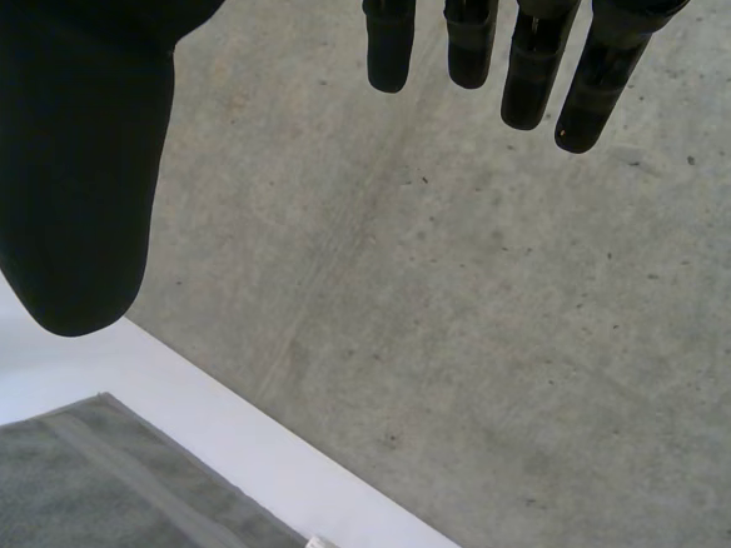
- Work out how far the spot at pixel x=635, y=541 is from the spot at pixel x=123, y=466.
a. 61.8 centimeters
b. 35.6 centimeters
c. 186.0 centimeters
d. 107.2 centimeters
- a.
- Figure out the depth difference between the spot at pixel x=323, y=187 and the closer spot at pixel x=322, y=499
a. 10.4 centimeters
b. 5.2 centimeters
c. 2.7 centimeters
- a.
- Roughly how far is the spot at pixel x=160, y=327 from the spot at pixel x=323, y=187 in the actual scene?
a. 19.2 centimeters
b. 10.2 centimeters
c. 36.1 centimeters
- c.
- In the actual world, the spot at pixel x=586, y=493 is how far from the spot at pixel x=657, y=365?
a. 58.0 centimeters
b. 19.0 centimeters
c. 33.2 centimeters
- b.
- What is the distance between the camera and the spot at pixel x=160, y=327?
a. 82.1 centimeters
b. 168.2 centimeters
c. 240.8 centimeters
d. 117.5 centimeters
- a.
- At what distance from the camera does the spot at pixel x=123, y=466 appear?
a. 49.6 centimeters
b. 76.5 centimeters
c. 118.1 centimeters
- a.
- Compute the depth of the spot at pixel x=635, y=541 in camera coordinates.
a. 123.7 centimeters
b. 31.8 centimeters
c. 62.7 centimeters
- c.
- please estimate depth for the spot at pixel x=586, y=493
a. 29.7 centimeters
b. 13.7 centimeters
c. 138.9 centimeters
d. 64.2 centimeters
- d.
